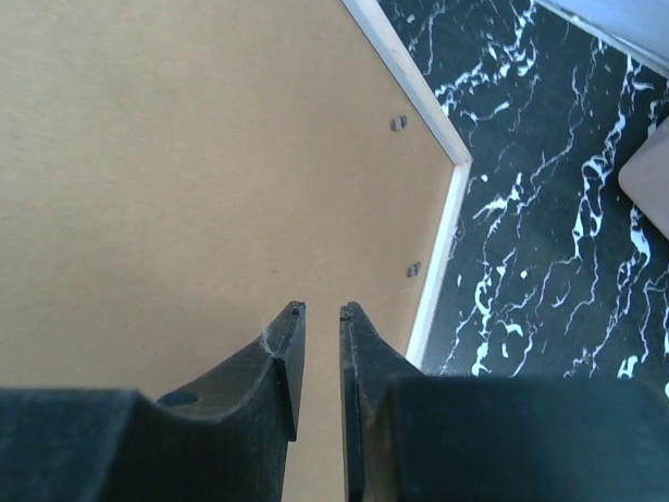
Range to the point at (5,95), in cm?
15.8 cm
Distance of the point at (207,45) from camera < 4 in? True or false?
false
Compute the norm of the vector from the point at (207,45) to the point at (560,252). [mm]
337 mm
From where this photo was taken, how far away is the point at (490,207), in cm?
41.0 cm
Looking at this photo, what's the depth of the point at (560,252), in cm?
41.1 cm
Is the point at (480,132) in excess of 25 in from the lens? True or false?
false
